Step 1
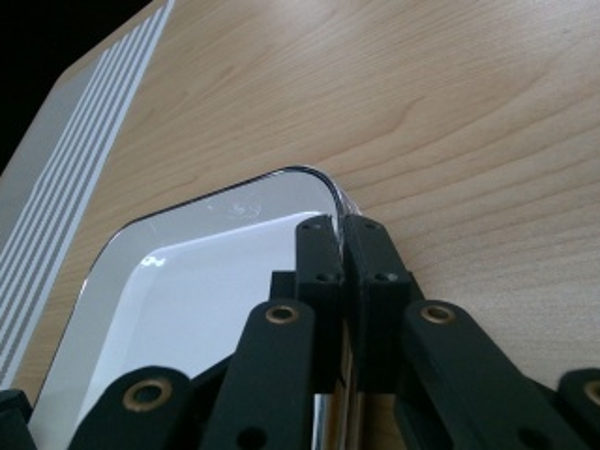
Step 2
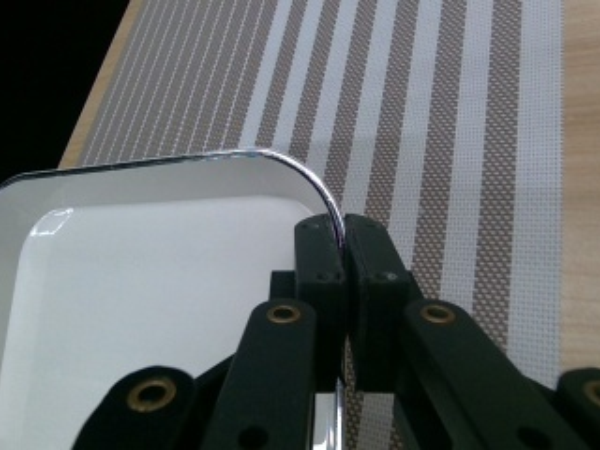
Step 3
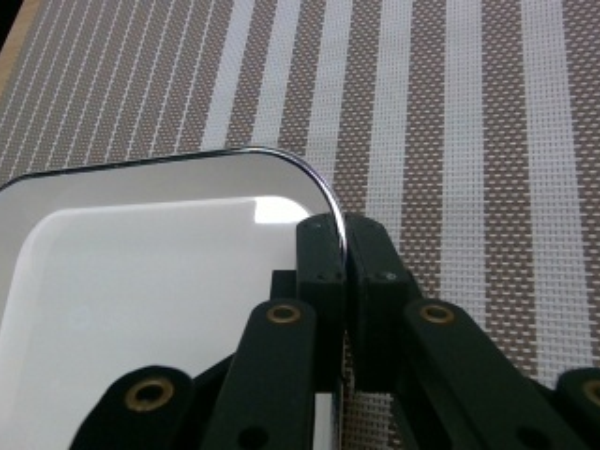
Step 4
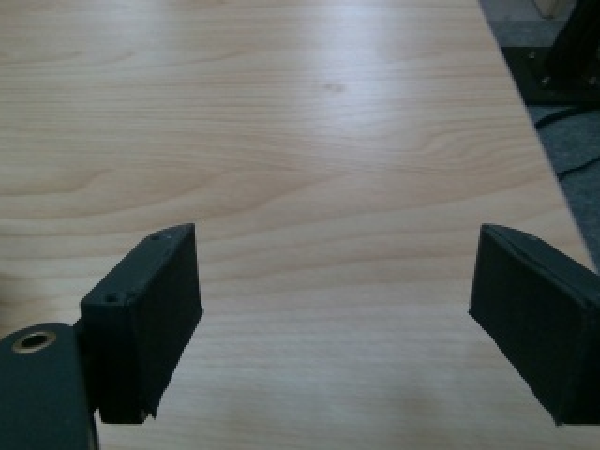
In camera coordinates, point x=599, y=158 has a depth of 1071 mm.
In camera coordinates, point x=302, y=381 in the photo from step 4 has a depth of 128 mm.
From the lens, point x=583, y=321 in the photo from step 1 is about 100 mm away.
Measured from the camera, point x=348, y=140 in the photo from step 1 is 181 mm away.
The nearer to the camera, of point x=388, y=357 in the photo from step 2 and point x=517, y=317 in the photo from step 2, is point x=388, y=357 in the photo from step 2.
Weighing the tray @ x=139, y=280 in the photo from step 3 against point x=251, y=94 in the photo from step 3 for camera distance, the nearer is the tray @ x=139, y=280 in the photo from step 3.
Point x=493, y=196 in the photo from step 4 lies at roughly 169 mm from the camera.
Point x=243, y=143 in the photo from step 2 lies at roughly 223 mm from the camera.
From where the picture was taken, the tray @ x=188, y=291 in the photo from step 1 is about 189 mm away.
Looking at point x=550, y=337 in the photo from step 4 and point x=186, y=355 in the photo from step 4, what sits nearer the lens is point x=550, y=337 in the photo from step 4.
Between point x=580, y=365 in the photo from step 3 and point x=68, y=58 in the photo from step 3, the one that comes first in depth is point x=580, y=365 in the photo from step 3.
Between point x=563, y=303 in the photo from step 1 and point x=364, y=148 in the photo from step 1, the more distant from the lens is point x=364, y=148 in the photo from step 1.
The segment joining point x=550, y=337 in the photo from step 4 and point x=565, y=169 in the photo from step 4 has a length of 1186 mm.
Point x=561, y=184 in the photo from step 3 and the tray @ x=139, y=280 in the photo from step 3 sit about 127 mm from each other.
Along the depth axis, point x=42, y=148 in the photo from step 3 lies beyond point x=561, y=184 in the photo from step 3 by 94 mm.
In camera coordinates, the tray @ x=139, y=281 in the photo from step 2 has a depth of 132 mm.
